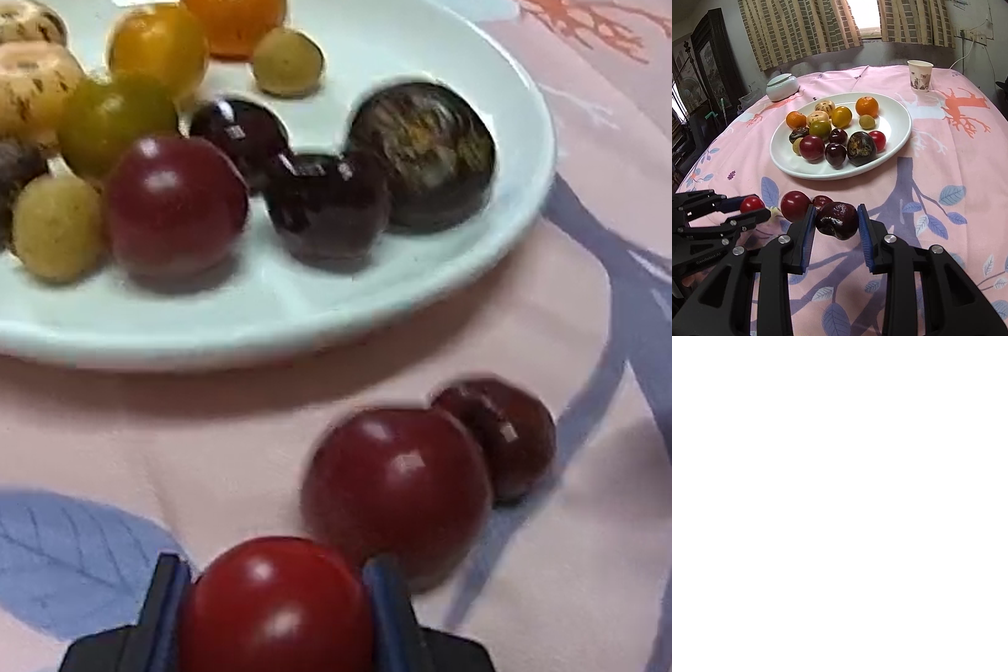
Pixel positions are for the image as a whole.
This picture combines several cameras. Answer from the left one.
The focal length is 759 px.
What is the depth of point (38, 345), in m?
0.160
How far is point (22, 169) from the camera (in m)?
0.210
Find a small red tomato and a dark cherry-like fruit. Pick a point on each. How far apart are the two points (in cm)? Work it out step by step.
Small red tomato: pixel (277, 642), depth ≈ 9.7 cm
Dark cherry-like fruit: pixel (502, 433), depth ≈ 16.4 cm
Difference across the image ≈ 5.6 cm
Depth difference = 16.4 - 9.7 = 6.7 cm
Straight-line distance = √(difference across the image² + depth difference²) = √(5.6² + 6.7²) = 8.7 cm
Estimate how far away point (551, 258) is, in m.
0.233
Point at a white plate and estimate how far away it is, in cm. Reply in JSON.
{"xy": [471, 266], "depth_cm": 18.0}
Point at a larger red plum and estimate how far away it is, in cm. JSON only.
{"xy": [398, 494], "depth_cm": 14.0}
